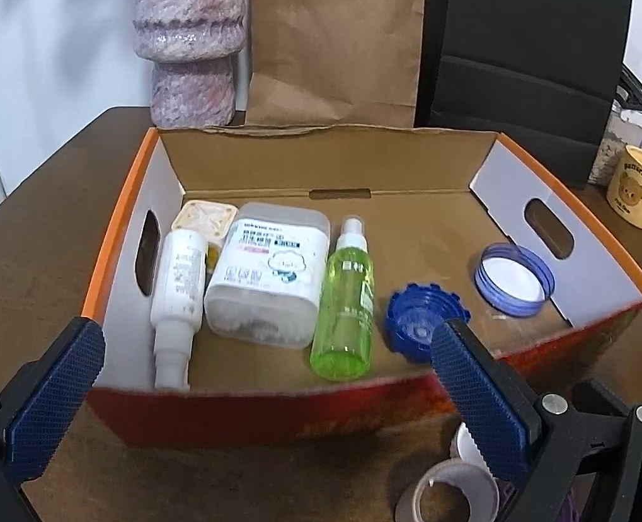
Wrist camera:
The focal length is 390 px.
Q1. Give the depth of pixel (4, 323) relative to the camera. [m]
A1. approx. 0.195 metres

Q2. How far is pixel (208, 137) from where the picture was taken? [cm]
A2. approx. 28.7 centimetres

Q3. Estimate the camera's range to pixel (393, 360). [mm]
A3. approx. 225 millimetres

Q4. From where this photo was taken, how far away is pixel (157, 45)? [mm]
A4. approx. 327 millimetres

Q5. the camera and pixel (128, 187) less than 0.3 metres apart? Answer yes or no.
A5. yes

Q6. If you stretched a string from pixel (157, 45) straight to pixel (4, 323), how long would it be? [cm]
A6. approx. 30.5 centimetres

